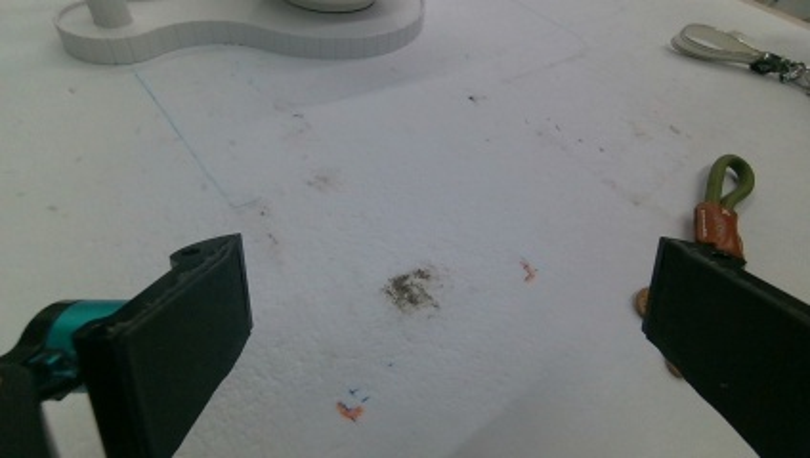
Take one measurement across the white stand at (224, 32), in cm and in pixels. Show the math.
Actual size ≈ 22.8 cm
Opposite edges: (60, 32), (419, 32)
Size in the image = 419 - 60 = 359 px
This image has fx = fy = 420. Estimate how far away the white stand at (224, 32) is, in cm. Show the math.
Depth = focal length × actual size / size in the image = 420 × 22.8 / 359 = 26.7 cm
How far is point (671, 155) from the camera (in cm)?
26.9
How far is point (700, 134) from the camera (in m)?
0.292
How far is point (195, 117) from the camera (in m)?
0.226
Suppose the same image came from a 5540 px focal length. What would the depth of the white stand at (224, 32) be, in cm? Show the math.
Depth = focal length × actual size / size in the image = 5540 × 22.8 / 359 = 351.8 cm
